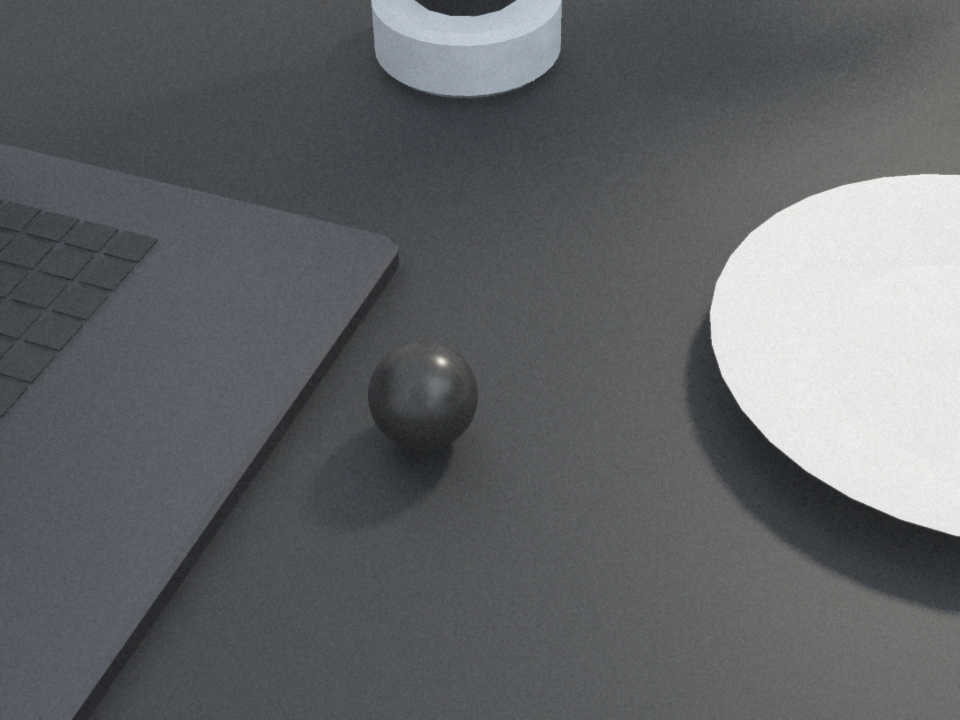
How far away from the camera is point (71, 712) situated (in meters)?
0.482

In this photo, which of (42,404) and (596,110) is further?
(596,110)

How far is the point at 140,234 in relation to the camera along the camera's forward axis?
0.653 meters

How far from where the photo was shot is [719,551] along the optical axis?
1.767 ft

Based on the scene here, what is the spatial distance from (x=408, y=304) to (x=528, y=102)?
15.4 centimetres

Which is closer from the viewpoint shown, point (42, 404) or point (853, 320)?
point (42, 404)

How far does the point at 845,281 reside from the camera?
2.077 feet

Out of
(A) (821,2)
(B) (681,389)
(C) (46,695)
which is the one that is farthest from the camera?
(A) (821,2)

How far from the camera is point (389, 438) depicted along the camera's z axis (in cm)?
56.5

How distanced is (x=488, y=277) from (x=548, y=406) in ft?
0.261

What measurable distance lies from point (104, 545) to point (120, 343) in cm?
10.2

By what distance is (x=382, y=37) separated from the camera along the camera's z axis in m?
0.747

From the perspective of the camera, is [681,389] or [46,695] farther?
[681,389]

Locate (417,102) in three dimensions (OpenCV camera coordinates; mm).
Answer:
(-30, -122, 745)

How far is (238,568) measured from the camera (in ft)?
1.761

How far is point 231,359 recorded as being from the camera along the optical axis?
1.958ft

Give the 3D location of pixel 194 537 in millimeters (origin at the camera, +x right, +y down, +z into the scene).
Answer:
(-97, 60, 533)

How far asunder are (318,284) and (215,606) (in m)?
0.154

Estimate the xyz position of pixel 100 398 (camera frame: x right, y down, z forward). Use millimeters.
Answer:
(-140, 14, 582)

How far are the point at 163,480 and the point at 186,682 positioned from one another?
0.261 feet

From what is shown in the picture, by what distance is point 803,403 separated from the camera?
0.575 m

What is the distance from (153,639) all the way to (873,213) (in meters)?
0.339

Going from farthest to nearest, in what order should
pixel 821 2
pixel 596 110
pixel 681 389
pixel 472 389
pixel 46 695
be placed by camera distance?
pixel 821 2
pixel 596 110
pixel 681 389
pixel 472 389
pixel 46 695
